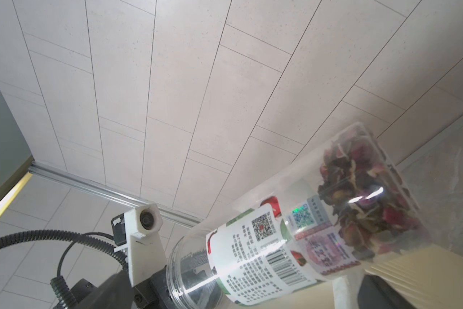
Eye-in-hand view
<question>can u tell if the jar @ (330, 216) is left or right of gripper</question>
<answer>right</answer>
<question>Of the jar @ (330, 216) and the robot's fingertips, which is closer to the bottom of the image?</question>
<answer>the robot's fingertips</answer>
